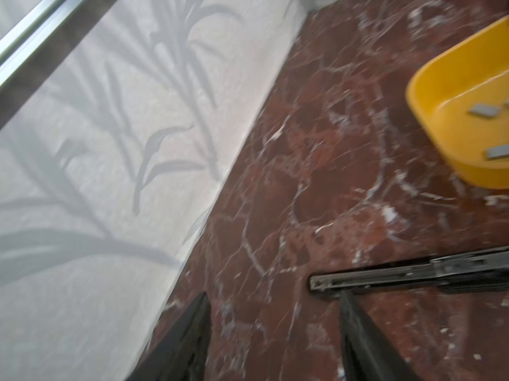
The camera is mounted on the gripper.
[request] If the robot turned its wrist camera as little as possible so that the staple strips just slipped out of view, would it turn right or left?
[reply] left
[request] Relative to the gripper in the camera image, which side does the staple strips occupy, right or left?
[reply] right
